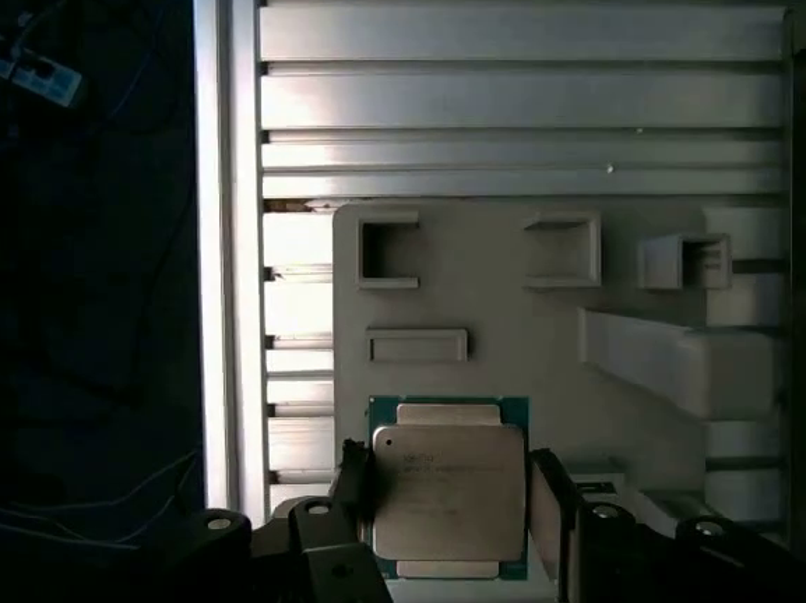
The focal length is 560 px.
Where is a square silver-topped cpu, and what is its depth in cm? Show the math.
Location: (450, 475)
Edge pixels: (449, 405), (449, 560)
Size in the image = 560 − 405 = 155 px
Actual size ≈ 4.1 cm
Depth = focal length × actual size ÷ size in the image = 560 × 4.1 ÷ 155 = 14.8 cm
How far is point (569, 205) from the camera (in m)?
0.32
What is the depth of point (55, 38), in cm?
109.7
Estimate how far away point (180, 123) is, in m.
1.11
